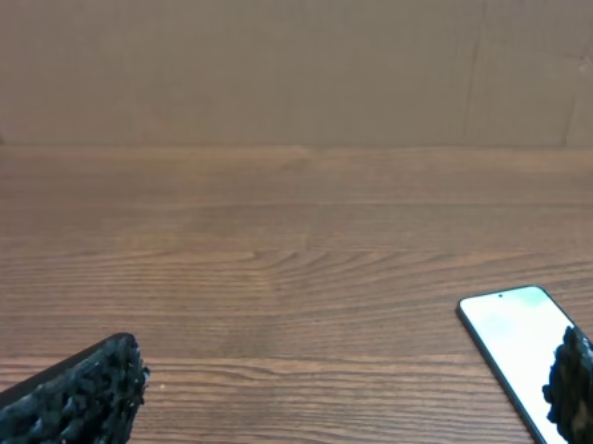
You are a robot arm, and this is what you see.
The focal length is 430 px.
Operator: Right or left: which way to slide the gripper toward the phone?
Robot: right
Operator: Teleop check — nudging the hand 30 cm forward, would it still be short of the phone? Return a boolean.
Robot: false
